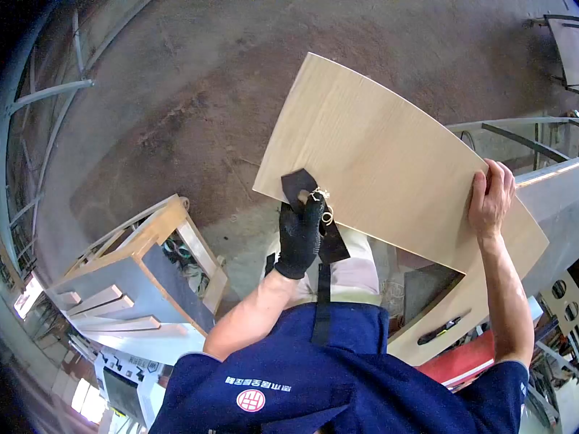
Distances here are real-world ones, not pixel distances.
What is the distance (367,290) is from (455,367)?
144.8cm

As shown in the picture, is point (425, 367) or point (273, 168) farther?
point (425, 367)

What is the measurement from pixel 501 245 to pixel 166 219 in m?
1.21

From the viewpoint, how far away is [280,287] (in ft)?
1.14

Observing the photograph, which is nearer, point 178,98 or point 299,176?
point 299,176

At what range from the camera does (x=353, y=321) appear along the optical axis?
1.515ft

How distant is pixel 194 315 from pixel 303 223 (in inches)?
19.59

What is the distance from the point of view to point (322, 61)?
9.11 inches

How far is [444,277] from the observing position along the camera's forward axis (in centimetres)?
39.8

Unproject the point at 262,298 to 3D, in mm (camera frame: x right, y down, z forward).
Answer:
(-46, 132, 346)

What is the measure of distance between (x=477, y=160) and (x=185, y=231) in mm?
1208

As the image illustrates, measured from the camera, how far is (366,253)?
645mm

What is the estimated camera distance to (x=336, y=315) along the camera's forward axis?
47.0 centimetres

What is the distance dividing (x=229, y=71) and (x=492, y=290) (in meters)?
1.26

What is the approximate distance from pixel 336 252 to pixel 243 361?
23.4 cm

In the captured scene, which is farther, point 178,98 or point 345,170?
point 178,98

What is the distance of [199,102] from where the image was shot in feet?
3.31

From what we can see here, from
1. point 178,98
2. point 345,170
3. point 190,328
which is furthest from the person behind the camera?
point 178,98

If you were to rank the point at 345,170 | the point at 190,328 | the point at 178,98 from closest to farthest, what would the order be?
the point at 345,170
the point at 190,328
the point at 178,98

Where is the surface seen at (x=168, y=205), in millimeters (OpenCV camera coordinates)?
(-592, -55, 969)

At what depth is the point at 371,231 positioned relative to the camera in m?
0.35

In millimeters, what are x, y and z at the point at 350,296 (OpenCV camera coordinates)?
(150, 199, 515)

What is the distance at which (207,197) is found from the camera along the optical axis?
127.9 centimetres
